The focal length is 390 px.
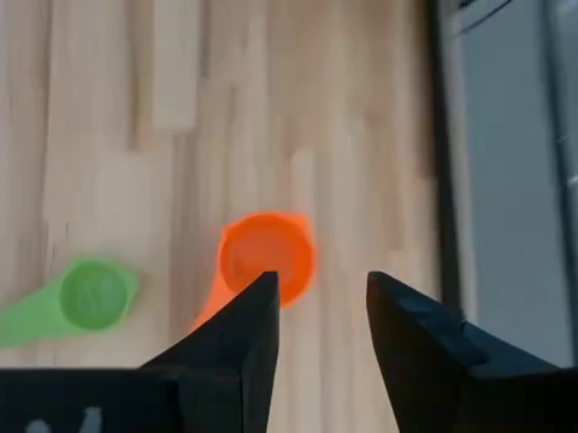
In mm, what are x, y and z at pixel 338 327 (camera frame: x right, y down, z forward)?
(51, 112, 392)

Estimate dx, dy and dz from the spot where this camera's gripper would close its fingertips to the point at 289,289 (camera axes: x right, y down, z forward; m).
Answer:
(-0.010, 0.046, 0.242)

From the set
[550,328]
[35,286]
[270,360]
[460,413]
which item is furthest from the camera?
[550,328]

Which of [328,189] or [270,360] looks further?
[328,189]

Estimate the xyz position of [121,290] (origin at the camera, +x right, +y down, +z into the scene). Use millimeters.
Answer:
(-142, 63, 330)

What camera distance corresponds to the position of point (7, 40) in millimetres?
364

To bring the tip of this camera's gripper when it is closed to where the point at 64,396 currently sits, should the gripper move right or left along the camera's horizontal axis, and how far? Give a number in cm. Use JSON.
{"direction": "left", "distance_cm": 3.1}

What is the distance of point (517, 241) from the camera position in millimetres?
1471

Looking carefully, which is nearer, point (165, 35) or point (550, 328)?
point (165, 35)

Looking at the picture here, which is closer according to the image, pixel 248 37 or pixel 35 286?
pixel 35 286

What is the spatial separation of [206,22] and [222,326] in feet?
1.331

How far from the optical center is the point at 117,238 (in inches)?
14.26

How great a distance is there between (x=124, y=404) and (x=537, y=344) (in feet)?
5.744

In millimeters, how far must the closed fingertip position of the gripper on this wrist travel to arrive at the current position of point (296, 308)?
286

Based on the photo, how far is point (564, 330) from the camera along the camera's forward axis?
146.1cm

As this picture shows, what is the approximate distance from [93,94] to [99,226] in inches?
5.03

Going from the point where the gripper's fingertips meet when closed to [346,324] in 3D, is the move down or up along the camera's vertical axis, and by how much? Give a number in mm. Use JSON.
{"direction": "down", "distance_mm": 90}

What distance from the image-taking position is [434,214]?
1.402ft

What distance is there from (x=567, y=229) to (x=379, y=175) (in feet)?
4.887

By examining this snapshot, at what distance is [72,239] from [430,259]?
357 mm

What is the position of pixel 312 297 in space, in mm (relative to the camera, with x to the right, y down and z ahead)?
(24, 81, 390)

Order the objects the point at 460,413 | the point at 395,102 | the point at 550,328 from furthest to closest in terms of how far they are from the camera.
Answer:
the point at 550,328 > the point at 395,102 > the point at 460,413

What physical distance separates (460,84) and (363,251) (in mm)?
223

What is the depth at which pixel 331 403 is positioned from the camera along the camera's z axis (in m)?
0.382

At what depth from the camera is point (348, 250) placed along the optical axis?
404 millimetres

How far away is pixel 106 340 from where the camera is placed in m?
0.350

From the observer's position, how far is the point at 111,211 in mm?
364
